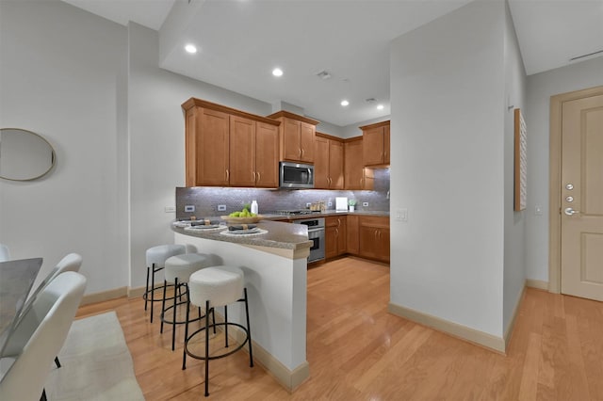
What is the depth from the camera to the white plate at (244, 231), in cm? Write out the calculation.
Edges: (228, 231), (260, 230)
True size parallel to the image plane ≈ 26.9 cm
Apparent size = √((260 − 228)² + (231 − 230)²) = 32 px
Focal length ≈ 250 px
Depth = focal length × true size / apparent size = 250 × 26.9 / 32 = 210.2 cm
